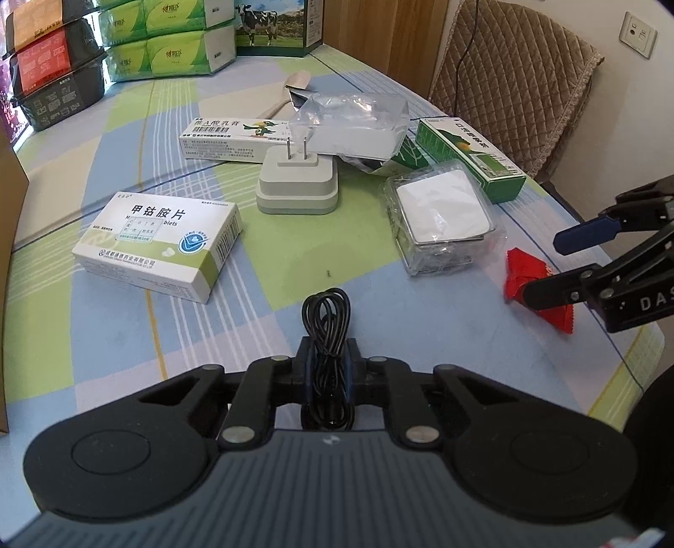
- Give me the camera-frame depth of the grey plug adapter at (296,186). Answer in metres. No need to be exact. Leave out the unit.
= 0.22
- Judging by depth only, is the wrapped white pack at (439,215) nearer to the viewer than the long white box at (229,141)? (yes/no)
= Yes
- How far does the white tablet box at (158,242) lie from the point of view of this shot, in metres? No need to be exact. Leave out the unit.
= 0.18
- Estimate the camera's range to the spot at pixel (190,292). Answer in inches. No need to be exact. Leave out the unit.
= 7
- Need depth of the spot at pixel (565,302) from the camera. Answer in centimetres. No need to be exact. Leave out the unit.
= 14
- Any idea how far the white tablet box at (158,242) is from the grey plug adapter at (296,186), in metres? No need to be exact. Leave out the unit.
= 0.10
